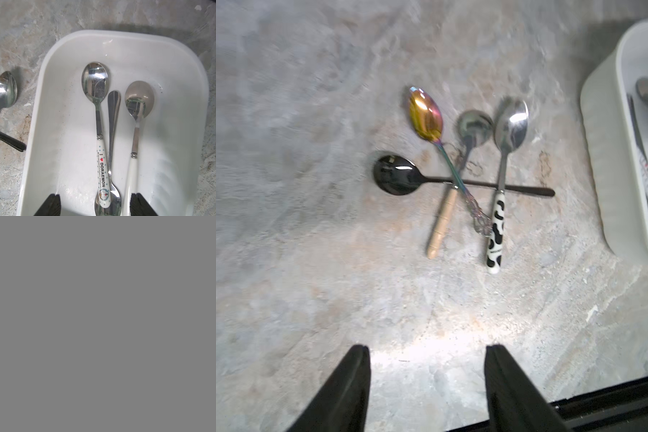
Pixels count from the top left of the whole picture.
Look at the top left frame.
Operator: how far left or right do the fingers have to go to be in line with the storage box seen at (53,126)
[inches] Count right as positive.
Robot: -2.1
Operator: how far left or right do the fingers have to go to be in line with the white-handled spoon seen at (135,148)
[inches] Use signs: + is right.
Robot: +2.2
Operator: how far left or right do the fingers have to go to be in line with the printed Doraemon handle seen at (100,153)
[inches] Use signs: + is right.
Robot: +0.5
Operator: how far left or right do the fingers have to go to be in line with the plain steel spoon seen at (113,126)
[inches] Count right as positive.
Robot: +1.1
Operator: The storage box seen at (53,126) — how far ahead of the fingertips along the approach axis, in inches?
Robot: 4.2
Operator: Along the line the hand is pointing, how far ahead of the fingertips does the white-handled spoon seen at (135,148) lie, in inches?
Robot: 3.6
